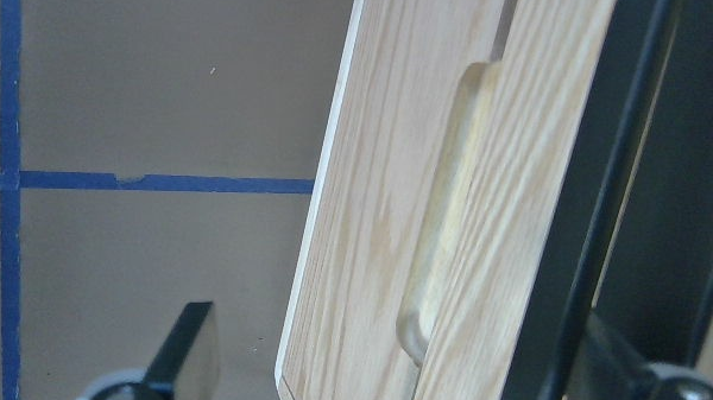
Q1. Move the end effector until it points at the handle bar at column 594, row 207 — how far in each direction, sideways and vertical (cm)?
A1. right by 4.4 cm and up by 4.0 cm

